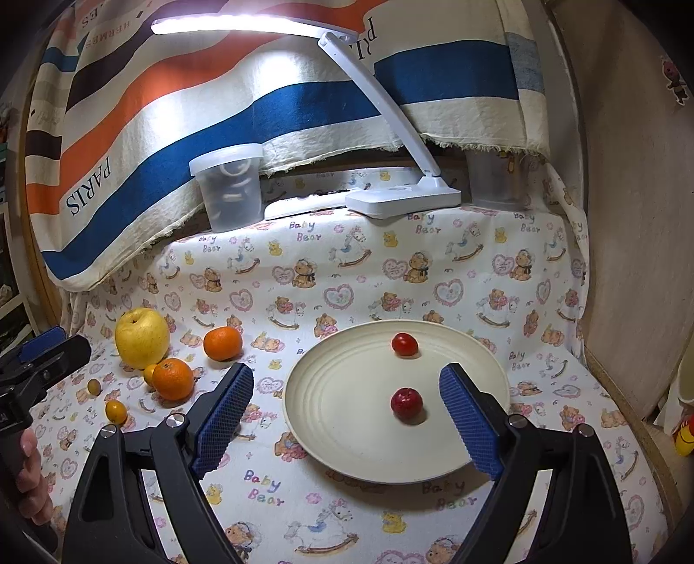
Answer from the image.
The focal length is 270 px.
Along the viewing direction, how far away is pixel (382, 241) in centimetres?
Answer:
about 28.6 cm
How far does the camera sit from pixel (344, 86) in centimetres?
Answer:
about 29.3 cm
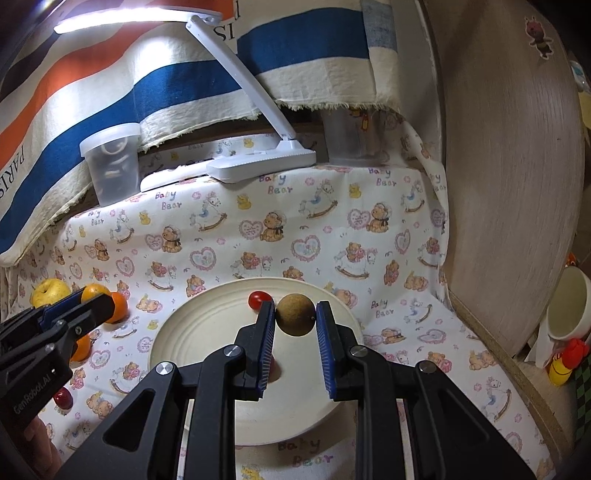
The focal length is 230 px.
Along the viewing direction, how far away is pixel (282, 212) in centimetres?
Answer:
about 26.2 cm
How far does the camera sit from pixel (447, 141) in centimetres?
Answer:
about 22.7 cm
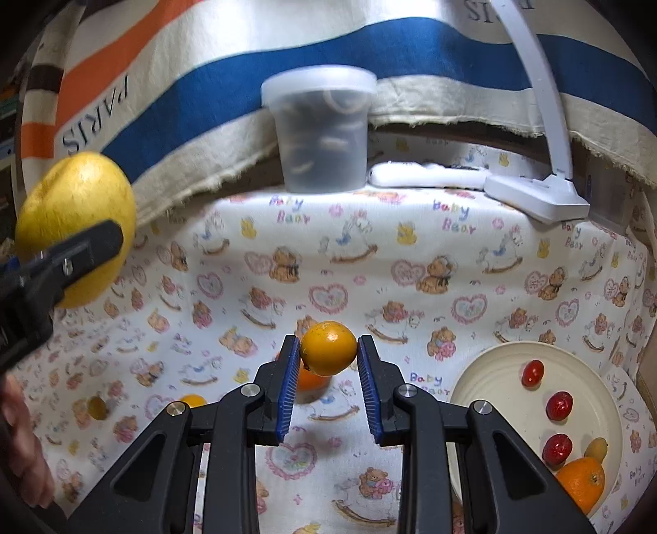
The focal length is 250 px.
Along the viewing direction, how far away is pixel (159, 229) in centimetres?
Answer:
about 23.6 cm
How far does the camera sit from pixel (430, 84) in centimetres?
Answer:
about 16.0 cm
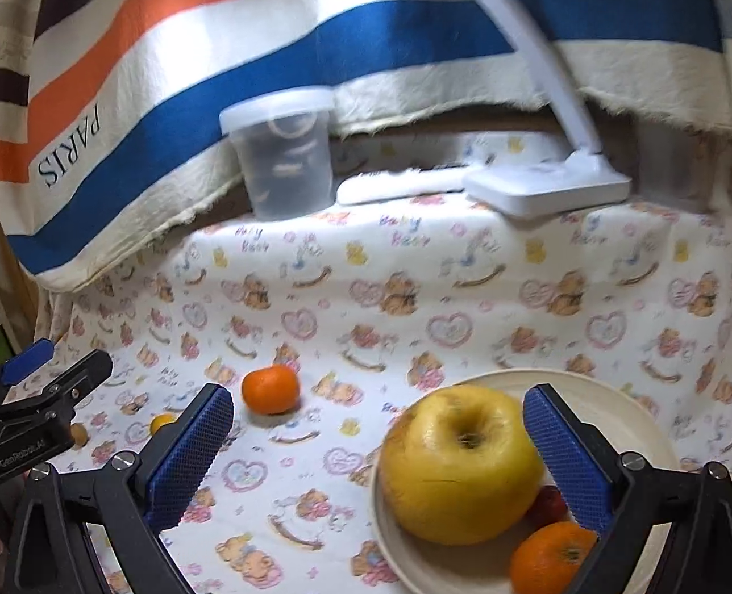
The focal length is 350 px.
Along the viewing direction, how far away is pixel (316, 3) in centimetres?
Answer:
about 22.4 cm
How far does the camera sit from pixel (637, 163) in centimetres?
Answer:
about 21.6 cm
